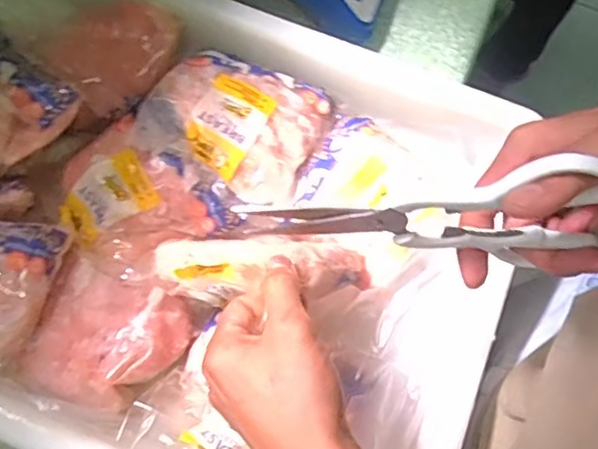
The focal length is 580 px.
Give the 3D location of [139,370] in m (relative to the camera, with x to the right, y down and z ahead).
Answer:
(-0.122, 0.112, 0.444)

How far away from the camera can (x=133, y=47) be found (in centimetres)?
52.4

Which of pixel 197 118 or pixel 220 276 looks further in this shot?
pixel 197 118

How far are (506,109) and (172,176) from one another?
11.82 inches

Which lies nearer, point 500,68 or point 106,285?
point 106,285

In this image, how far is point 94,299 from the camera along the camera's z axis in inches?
18.65

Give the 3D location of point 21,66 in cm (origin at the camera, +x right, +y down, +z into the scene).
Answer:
(-23.6, -13.4, 49.1)

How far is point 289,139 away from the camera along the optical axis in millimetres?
514

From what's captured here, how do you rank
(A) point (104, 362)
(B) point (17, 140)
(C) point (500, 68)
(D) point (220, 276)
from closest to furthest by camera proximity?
(D) point (220, 276) < (A) point (104, 362) < (B) point (17, 140) < (C) point (500, 68)

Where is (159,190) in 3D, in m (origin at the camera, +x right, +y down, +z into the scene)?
(-0.122, -0.029, 0.505)

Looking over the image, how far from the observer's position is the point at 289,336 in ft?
1.052

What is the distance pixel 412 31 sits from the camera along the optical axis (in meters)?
0.629

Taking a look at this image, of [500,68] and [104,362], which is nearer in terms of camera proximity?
[104,362]

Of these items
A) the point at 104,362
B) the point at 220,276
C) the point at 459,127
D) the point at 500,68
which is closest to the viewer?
the point at 220,276

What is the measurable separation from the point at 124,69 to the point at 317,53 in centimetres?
17.5

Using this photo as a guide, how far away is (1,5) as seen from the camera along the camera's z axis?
0.573 metres

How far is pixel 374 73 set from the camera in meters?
0.535

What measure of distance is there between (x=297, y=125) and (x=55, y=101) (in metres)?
0.207

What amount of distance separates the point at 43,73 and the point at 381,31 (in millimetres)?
341

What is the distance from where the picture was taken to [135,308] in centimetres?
46.4

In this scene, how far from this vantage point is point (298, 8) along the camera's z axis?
59.9 centimetres

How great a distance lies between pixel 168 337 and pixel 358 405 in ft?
0.515

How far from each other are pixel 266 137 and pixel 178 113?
0.250 ft
